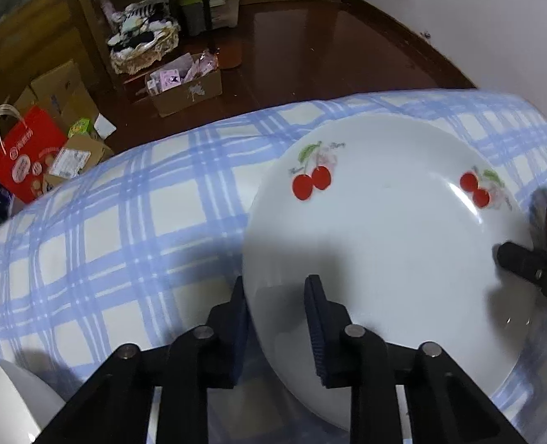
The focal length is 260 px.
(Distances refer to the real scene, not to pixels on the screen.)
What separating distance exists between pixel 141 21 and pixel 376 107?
3.056 ft

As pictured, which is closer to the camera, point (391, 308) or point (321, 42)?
point (391, 308)

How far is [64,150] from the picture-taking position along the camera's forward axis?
473 millimetres

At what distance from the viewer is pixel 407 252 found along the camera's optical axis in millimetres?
136

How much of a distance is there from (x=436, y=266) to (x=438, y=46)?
4.830 ft

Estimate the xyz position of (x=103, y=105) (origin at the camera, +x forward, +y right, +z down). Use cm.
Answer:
(76.9, -67.7, -45.6)

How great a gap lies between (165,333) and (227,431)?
0.059 metres

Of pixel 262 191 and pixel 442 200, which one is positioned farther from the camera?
pixel 442 200

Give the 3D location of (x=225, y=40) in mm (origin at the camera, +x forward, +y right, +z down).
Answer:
(921, -221, -811)

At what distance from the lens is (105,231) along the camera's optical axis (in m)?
0.126

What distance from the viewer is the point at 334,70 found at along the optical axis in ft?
2.990

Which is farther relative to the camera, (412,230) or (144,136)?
(144,136)

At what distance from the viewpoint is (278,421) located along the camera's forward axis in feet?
0.308

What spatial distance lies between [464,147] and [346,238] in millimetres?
111

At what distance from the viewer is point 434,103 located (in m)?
0.178

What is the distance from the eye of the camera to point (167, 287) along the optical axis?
118 millimetres

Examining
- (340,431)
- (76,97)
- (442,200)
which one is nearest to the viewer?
(340,431)

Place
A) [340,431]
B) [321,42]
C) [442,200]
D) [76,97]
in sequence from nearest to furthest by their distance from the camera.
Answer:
[340,431] → [442,200] → [76,97] → [321,42]

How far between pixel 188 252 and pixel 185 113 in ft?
2.503

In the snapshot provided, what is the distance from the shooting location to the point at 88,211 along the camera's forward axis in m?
0.131

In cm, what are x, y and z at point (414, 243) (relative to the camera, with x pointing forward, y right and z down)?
(13.7, 8.5, 1.3)

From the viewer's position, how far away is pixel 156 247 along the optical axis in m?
0.124

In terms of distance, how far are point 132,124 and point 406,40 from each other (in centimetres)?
151.0
